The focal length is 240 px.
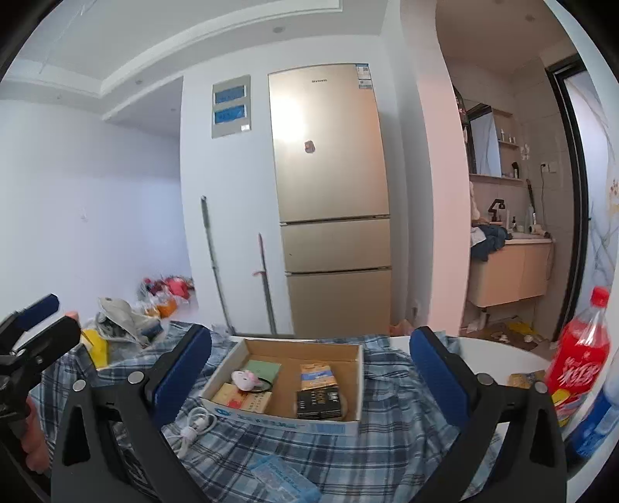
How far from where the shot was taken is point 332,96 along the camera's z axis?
3.126ft

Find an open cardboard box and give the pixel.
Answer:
[358,382]

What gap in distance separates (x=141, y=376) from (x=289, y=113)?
47.06 inches

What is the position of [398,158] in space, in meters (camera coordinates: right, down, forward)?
(0.629, -0.692, 1.469)

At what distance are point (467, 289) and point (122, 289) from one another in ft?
11.18

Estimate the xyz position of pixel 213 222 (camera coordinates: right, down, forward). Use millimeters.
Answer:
(-721, -275, 1702)

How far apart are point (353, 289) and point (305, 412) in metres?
0.91

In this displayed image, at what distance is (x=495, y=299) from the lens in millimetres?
1129

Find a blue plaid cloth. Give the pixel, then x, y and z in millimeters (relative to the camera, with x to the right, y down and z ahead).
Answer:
(387, 437), at (108, 245, 244)

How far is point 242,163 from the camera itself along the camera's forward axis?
1.58 m

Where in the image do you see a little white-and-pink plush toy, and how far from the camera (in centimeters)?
[245, 378], 33.3 centimeters

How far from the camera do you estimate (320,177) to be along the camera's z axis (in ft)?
3.45

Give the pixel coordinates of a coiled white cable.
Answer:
(194, 423)

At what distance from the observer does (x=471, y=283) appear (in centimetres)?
121.1

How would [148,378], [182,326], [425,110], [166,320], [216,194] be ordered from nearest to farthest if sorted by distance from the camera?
1. [148,378]
2. [182,326]
3. [425,110]
4. [216,194]
5. [166,320]

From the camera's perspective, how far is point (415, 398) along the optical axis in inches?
11.64

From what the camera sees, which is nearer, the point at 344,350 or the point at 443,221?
the point at 344,350

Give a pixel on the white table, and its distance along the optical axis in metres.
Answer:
(498, 348), 0.366 metres

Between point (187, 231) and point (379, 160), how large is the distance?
1.53 metres

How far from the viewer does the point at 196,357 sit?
90 mm

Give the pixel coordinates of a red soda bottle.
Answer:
(580, 360)

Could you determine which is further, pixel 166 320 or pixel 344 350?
pixel 166 320

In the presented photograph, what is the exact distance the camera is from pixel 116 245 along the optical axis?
215.4 cm
